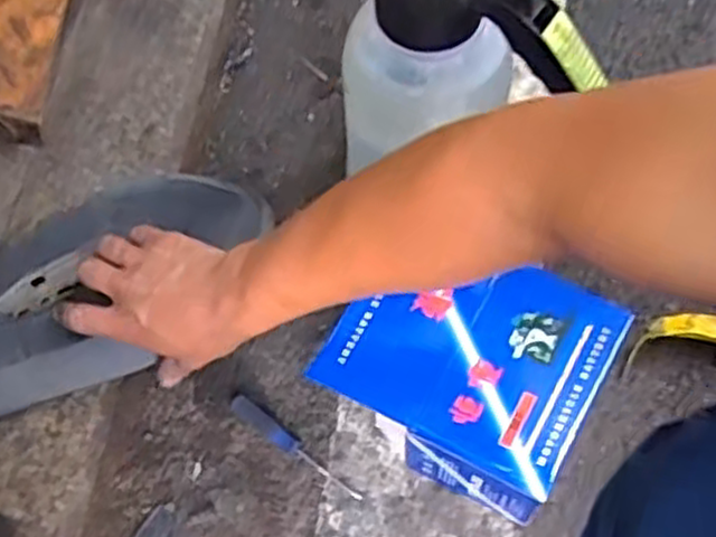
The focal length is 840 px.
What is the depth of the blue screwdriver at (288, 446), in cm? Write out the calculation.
Opposite edges: (231, 399), (363, 495)
Real size across the view: about 13.0 cm
Apparent size = sqrt((363 - 231)^2 + (495 - 399)^2) = 163 px
Depth = focal length * real size / apparent size = 840 * 13.0 / 163 = 67.0 cm
